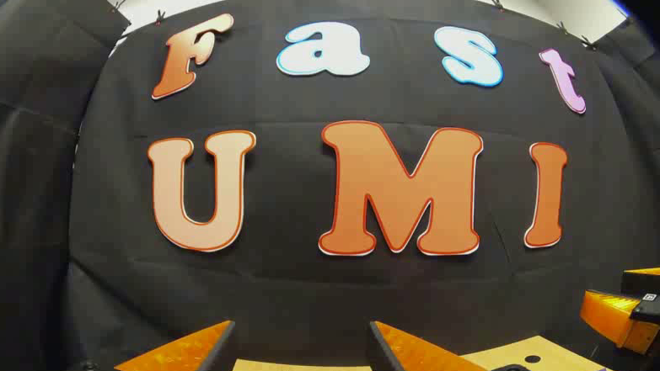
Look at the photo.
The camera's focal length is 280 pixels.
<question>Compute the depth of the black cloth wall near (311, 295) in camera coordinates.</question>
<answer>60.1 centimetres.</answer>
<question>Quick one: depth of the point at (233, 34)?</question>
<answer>68.4 centimetres.</answer>
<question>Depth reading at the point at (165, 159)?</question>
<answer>62.6 centimetres.</answer>
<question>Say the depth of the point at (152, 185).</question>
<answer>62.4 centimetres.</answer>
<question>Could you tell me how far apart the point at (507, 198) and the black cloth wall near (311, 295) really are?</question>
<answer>54.7 centimetres.</answer>
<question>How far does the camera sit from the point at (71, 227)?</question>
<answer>56.5 centimetres.</answer>
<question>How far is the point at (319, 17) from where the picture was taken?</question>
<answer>65.6 centimetres.</answer>
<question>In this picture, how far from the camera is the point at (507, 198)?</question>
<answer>54.3 centimetres.</answer>
